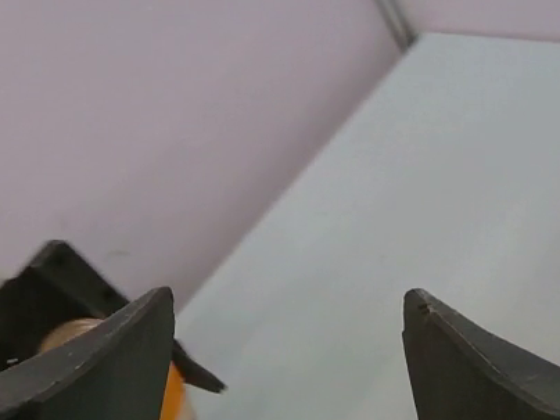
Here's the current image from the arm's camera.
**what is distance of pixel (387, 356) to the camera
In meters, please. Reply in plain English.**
Along the camera's viewing axis, pixel (387, 356) is 0.585m out.

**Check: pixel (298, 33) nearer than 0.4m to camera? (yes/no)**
no

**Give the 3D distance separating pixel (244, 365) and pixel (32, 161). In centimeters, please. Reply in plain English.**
Taking depth into account, pixel (244, 365) and pixel (32, 161) are 38.3cm apart.

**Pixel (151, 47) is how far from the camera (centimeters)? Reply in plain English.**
In camera coordinates, pixel (151, 47) has a depth of 75.0cm.

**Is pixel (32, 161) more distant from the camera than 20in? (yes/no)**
yes

